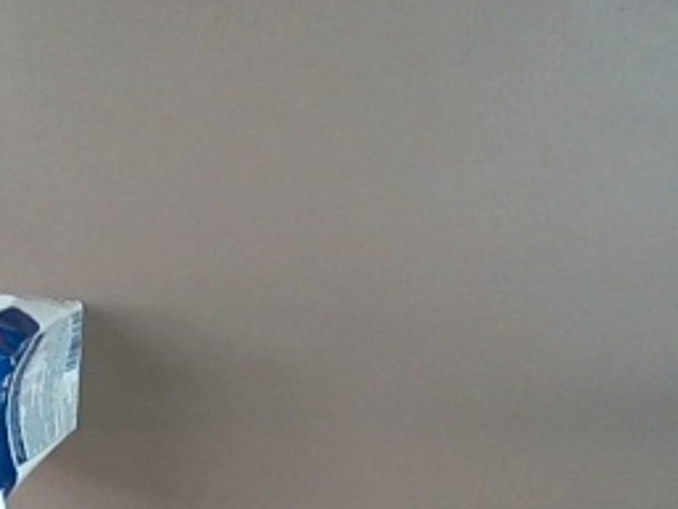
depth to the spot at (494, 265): 55.7 cm
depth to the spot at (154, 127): 52.8 cm
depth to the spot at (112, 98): 52.3 cm
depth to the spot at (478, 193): 55.3 cm
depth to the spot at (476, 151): 55.1 cm
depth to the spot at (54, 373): 46.1 cm
